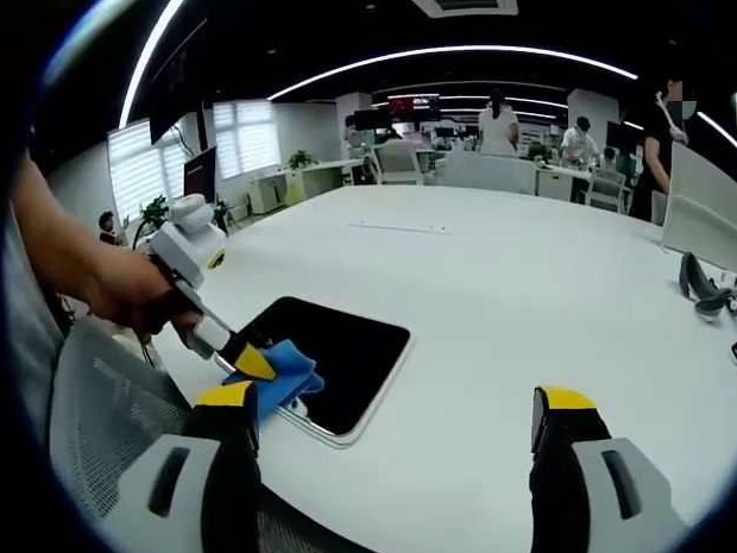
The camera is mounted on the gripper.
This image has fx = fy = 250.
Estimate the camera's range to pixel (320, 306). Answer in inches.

13.9

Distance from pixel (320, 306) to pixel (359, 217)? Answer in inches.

16.7

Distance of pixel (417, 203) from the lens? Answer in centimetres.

79.4

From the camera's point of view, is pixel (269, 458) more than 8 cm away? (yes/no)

yes

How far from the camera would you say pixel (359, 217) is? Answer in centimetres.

71.5

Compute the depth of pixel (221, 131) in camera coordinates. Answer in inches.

130.7

